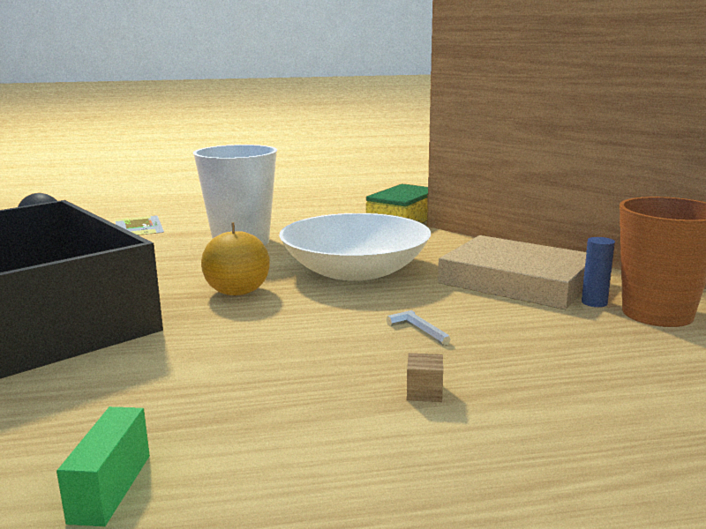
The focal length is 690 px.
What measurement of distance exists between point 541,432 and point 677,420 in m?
0.088

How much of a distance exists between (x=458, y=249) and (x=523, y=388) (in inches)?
9.12

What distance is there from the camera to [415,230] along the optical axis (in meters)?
0.718

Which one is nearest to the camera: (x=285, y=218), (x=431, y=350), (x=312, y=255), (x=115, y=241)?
(x=431, y=350)

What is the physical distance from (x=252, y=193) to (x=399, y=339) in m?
0.285

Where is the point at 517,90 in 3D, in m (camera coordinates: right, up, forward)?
(0.173, 0.183, 0.723)

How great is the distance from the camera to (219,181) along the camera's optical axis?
73.3 centimetres

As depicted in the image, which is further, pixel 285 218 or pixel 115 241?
pixel 285 218

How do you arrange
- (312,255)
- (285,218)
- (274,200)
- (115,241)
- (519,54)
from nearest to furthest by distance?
(115,241) < (312,255) < (519,54) < (285,218) < (274,200)

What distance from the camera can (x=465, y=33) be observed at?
0.750 meters

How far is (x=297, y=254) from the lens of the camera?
2.123ft

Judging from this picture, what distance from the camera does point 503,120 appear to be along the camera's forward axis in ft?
2.438

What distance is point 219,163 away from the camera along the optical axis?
0.724m

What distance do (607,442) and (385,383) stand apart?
0.481 feet

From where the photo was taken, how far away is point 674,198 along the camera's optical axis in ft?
1.921

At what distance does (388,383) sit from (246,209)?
13.40 inches

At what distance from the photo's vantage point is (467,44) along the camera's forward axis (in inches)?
29.59

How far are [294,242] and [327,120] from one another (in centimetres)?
124.2

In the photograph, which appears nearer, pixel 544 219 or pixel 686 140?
pixel 686 140

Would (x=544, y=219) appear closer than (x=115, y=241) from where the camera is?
No

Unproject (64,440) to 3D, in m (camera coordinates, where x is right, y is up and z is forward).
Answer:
(-0.172, -0.105, 0.411)

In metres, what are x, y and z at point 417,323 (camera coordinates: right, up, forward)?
(0.052, -0.047, 0.555)

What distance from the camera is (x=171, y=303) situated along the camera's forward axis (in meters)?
0.617
